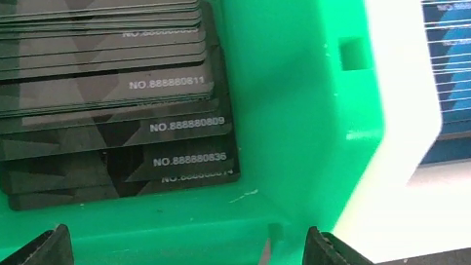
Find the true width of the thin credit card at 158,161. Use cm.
It measures about 1.2 cm.
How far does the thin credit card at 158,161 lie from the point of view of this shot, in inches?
5.6 in or so.
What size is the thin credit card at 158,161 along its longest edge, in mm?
Estimated 86 mm.
